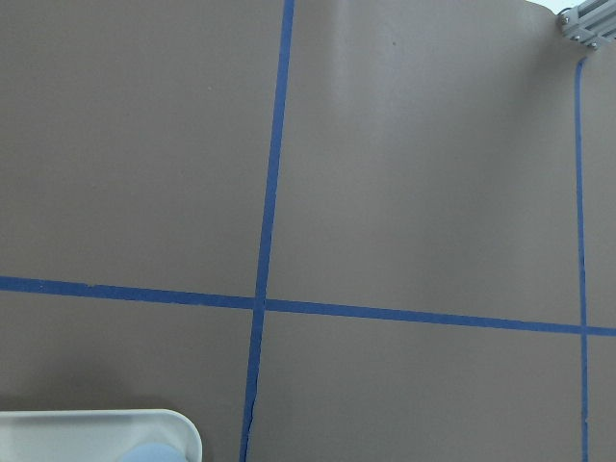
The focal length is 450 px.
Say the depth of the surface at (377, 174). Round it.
45 cm
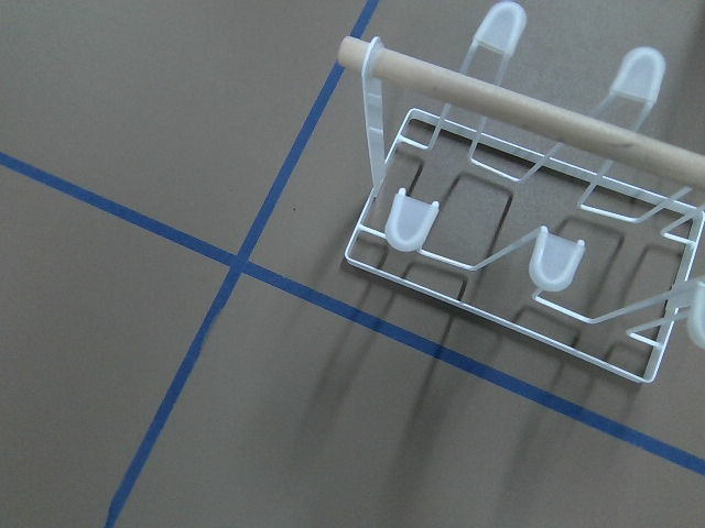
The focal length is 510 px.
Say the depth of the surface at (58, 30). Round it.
45 cm
